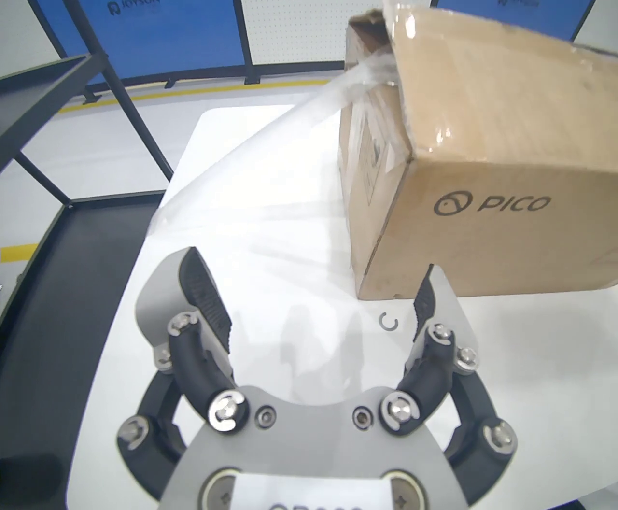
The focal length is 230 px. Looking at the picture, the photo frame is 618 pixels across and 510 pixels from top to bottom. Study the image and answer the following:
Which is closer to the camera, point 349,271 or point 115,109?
point 349,271

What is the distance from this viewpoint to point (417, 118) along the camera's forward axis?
0.100m

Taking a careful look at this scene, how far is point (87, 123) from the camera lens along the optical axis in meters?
1.659

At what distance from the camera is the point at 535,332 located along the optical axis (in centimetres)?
21.5

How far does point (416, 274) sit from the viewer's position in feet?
0.609

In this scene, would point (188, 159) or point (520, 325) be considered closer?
point (520, 325)

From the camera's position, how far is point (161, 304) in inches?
3.25

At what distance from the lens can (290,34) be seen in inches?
68.53

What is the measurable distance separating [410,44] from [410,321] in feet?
0.695

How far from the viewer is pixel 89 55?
14.22 inches

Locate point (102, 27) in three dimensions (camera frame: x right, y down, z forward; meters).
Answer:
(-1.616, -1.712, 1.511)

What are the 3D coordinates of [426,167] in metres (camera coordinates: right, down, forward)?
(0.047, -0.037, 0.098)

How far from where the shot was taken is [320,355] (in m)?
0.210

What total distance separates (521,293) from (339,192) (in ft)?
0.787

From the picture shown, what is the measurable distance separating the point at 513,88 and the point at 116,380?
0.357m

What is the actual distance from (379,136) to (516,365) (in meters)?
0.236

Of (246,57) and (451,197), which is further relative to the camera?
(246,57)

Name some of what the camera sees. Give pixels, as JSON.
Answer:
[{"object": "small metal C-shaped ring", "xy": [388, 321]}]
